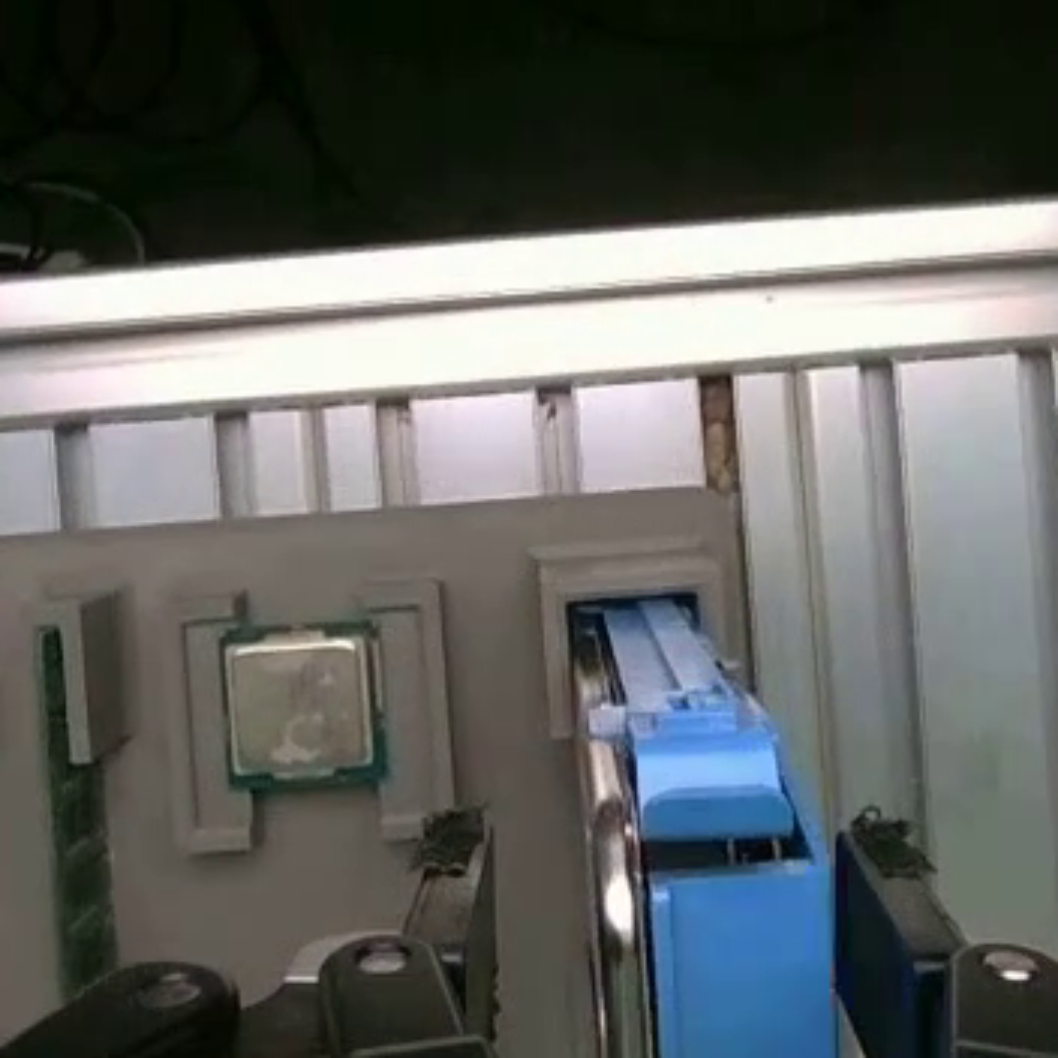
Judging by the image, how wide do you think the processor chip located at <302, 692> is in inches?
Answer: 1.3
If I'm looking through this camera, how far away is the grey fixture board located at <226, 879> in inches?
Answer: 11.0
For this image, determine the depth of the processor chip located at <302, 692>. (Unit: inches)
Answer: 10.6
